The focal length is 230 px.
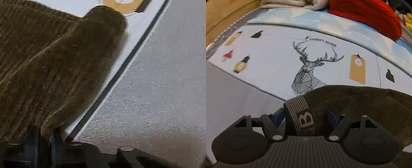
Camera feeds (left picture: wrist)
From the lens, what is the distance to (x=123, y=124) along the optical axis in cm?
17.0

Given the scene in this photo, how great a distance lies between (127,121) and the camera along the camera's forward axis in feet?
0.564

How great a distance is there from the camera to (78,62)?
17.6 cm

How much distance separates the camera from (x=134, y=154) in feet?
0.289

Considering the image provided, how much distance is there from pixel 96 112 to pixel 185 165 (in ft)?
0.258

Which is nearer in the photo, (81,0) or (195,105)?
(195,105)

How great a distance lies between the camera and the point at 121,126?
0.555 ft

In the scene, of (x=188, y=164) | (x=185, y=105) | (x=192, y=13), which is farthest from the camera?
(x=192, y=13)

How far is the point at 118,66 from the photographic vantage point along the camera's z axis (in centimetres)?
19.7

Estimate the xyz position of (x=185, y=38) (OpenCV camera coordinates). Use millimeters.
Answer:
(84, -43, 217)

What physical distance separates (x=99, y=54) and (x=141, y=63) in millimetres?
39

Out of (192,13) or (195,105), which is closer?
(195,105)

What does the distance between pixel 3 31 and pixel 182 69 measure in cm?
15.9

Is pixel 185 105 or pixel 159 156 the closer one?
pixel 159 156

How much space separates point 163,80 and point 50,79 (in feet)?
0.310

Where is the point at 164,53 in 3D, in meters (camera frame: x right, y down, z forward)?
(0.057, -0.026, 0.206)

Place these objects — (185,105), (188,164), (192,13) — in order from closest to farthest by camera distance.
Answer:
(188,164) → (185,105) → (192,13)

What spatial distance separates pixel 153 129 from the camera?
0.169 meters

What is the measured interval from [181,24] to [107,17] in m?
0.085

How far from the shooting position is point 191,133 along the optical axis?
6.61 inches

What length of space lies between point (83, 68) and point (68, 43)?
23 mm

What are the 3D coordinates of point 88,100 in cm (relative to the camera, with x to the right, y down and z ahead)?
(-1.1, 1.2, 17.5)

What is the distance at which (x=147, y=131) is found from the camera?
0.168 meters
